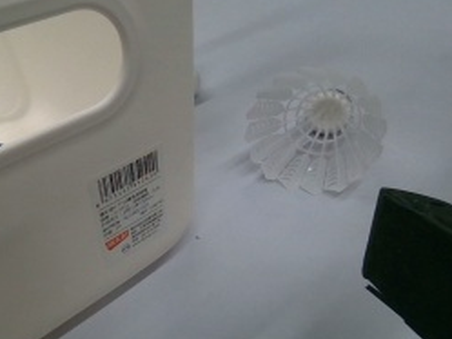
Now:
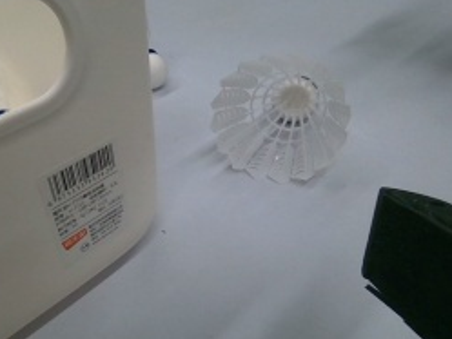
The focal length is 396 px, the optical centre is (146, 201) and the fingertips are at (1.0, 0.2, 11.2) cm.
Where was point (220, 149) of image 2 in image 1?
[253, 159]
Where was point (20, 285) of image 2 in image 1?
[64, 282]
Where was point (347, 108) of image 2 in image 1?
[382, 122]
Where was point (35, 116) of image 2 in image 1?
[91, 122]
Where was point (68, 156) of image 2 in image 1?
[117, 160]
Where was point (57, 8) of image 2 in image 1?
[117, 19]
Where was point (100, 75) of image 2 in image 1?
[152, 82]
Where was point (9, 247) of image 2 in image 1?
[57, 245]
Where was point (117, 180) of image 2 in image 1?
[159, 185]
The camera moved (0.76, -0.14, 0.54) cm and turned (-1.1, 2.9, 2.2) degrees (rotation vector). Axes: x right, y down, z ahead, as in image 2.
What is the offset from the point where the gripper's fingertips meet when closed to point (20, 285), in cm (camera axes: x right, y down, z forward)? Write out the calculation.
In image 1: (64, 282)
Lens distortion: small
Corrected for the turn = (64, 282) rotated by (1.1, -2.9, -2.2) degrees = (46, 278)
Shift in x = 46 - 20 = 26 px
Pixels from centre = 46 - 146 = -100 px
Depth = (focal length * move right - pixels from centre * move ahead) / shift = (396 * 0.76 - (-100) * 0.54) / 26 = (300.96 - (-54)) / 26 = 354.96 / 26 = 13.7 cm
Right of the camera = (x - centre x) * depth / focal length = (20 - 146) * 13.7 / 396 = -4.4 cm
Down from the camera = (y - centre y) * depth / focal length = (285 - 201) * 13.7 / 396 = 2.9 cm
From the fingertips = (right, down, depth) - fingertips = (-4.4, 2.9, 13.7) - (1.0, 0.2, 11.2) = (-5.4, 2.7, 2.5) cm
Is that point where the fingertips would close? no
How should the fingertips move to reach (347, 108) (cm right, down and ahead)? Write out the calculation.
In image 1: (382, 122)
Lens distortion: small
Corrected for the turn = (382, 122) rotated by (1.1, -2.9, -2.2) degrees = (353, 108)
Shift in x = 353 - 347 = 6 px, too small to triangulate
Depth by eye ~ 17.9 cm
Right of the camera = (x - centre x) * depth / focal length = (347 - 146) * 17.9 / 396 = 9.1 cm
Down from the camera = (y - centre y) * depth / focal length = (108 - 201) * 17.9 / 396 = -4.2 cm
From the fingertips = (right, down, depth) - fingertips = (9.1, -4.2, 17.9) - (1.0, 0.2, 11.2) = (8.1, -4.4, 6.7) cm
Is that point where the fingertips would close? no
